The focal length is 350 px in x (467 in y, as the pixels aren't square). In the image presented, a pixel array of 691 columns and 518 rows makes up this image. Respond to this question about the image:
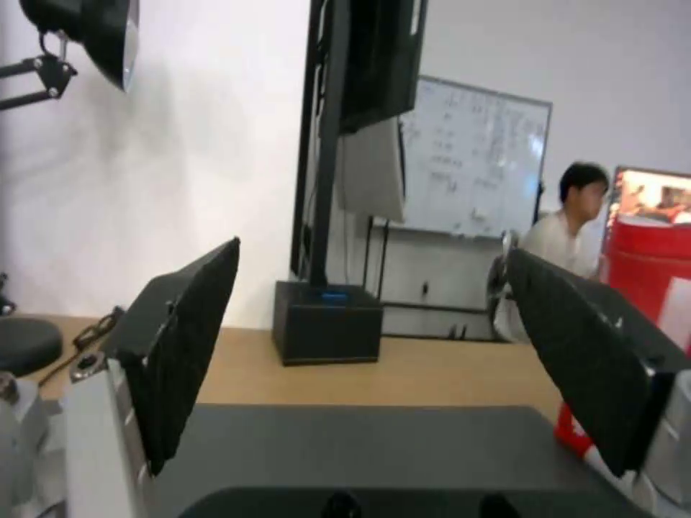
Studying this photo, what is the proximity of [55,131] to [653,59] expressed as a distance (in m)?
4.750

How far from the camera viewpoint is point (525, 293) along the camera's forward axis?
0.117 meters

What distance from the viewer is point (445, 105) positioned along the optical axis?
9.763ft

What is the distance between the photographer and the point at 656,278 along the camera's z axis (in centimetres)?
38.0

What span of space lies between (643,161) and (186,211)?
4.514m

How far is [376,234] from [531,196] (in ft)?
5.049

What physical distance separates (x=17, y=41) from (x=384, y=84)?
705 millimetres

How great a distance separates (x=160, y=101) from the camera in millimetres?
689

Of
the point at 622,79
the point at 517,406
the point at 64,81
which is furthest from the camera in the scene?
the point at 622,79

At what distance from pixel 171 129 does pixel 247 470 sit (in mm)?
533

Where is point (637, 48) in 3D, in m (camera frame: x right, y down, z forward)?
(2.876, -1.529, 3.384)

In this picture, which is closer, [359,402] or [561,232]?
[359,402]

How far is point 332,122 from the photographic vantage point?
34.80 inches

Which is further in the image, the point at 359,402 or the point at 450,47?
the point at 450,47

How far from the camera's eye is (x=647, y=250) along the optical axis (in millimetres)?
384

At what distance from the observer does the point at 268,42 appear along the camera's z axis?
71.5 centimetres

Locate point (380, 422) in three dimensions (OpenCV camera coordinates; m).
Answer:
(0.056, 0.193, 0.540)

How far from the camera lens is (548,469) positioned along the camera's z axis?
0.498 metres

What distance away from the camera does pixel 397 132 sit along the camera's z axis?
1.772m

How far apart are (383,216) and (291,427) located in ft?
5.155

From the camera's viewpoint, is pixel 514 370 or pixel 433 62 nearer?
pixel 514 370

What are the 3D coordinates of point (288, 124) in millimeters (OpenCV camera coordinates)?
(-120, -214, 746)

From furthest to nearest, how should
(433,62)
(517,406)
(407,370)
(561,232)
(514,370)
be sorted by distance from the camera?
(433,62) > (561,232) > (514,370) > (407,370) > (517,406)
